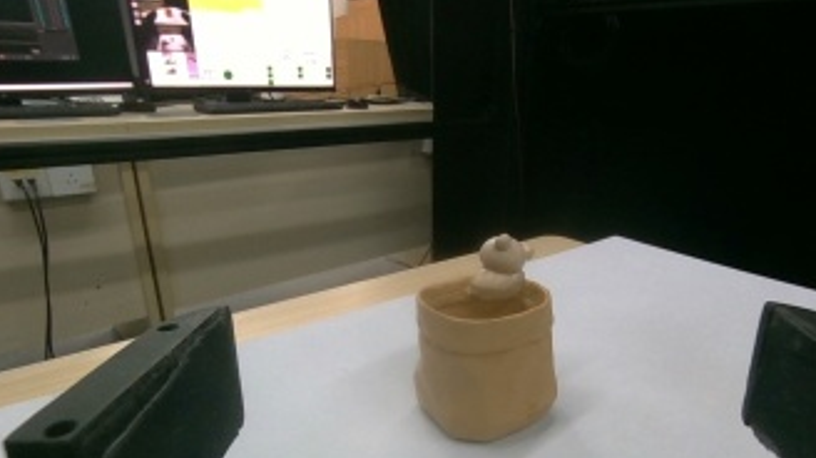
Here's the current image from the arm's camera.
**Question:** Is the pot small enough across to fit a 6 in opening? (yes/no)
**Answer:** Yes.

**Question:** how far away is the pot from the camera in this shot
**Answer:** 10.9 in.

**Question:** Roughly how long would you say the pot is?
**Answer:** 4.5 in.

